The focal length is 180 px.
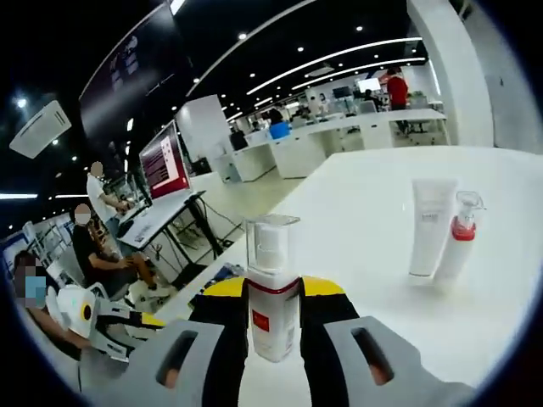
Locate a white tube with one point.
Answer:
(430,225)

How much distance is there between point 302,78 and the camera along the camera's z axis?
481.2cm

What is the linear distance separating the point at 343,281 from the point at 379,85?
519.7cm

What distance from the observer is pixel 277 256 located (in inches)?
3.62

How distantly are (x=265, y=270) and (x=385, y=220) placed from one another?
406mm

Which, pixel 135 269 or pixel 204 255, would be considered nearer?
pixel 135 269

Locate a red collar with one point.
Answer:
(459, 233)

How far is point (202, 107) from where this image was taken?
405.7cm

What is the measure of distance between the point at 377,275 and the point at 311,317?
0.276 m

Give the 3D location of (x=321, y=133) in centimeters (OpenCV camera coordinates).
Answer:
(79.5, -110.6, 276.0)

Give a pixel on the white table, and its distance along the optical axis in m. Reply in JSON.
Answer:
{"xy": [365, 212], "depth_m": 0.447}

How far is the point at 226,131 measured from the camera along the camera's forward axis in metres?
4.462

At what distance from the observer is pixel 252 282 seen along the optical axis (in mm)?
97

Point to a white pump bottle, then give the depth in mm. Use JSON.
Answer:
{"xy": [271, 254], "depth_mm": 92}

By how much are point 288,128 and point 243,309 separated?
3222mm

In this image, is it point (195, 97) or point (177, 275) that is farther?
point (195, 97)

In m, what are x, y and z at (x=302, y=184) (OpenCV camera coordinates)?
(0.129, -0.070, 0.781)

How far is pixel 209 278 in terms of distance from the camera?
1.369 feet

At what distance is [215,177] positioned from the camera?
2.042m

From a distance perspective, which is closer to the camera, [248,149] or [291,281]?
[291,281]

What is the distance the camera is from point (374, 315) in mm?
202
